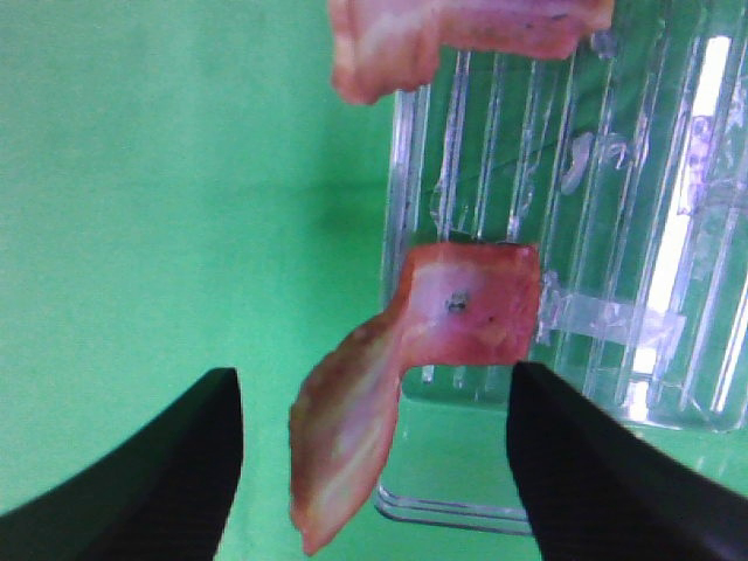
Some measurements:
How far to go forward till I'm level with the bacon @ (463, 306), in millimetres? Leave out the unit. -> 71
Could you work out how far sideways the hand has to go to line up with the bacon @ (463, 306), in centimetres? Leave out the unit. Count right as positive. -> +3.1
